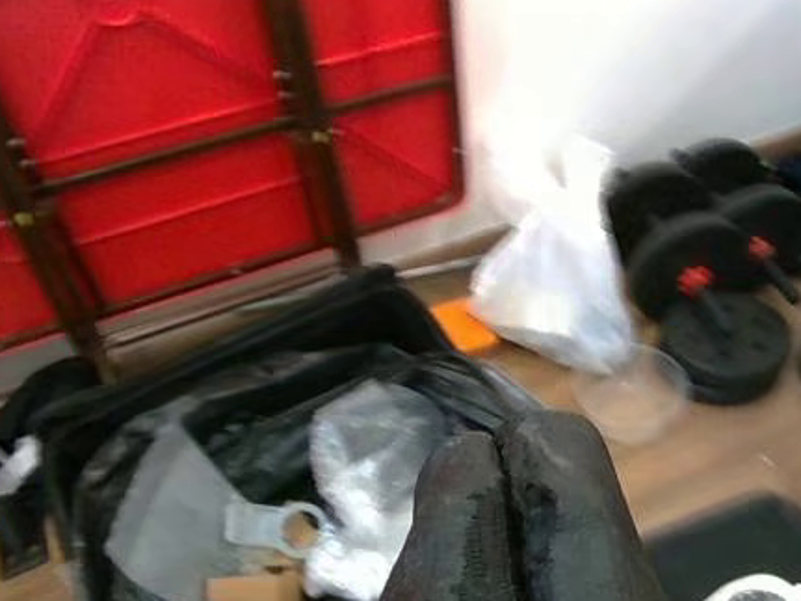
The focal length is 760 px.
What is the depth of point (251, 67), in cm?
99.5
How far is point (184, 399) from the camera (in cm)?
86.2
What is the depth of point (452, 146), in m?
1.193
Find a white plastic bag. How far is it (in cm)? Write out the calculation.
Location: (549, 283)
Opposite edges: (478, 269), (614, 252)
Apparent span = √((614 - 478)² + (269 - 252)²) = 137 px
Physical span ≈ 22.0 cm
Distance = focal length × physical span / apparent span = 760 × 22.0 / 137 = 122.0 cm
